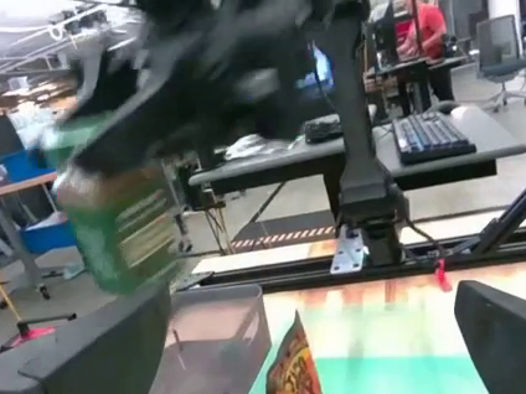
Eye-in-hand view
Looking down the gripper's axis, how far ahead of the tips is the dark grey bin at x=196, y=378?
about 269 mm

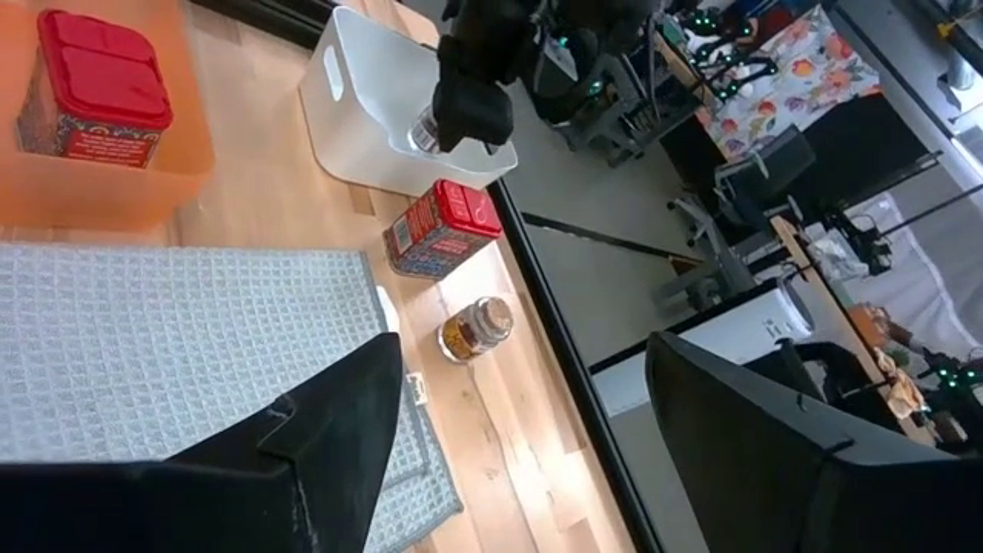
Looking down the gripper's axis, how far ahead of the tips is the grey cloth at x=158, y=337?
about 149 mm

